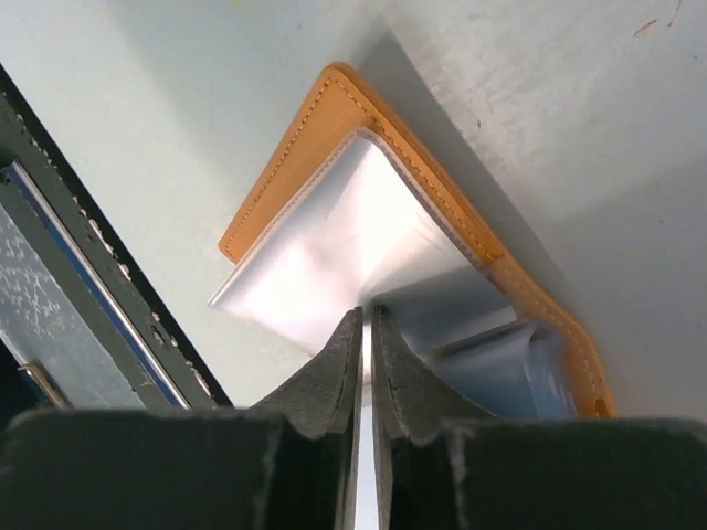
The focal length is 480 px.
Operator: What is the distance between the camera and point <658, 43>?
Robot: The depth is 0.077 meters.
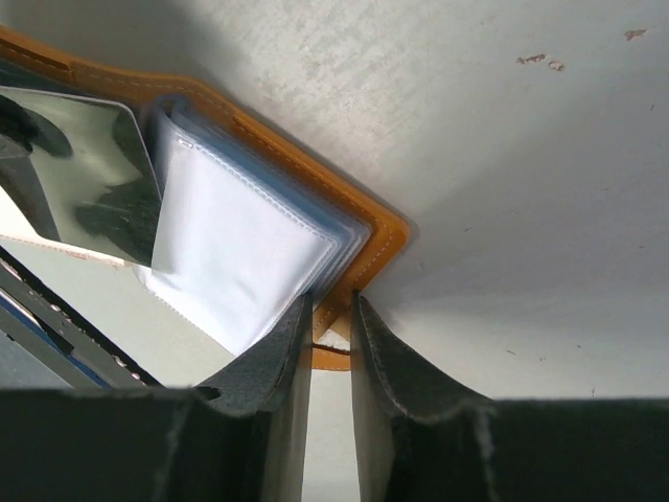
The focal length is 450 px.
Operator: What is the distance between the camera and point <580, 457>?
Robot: The depth is 0.030 meters.
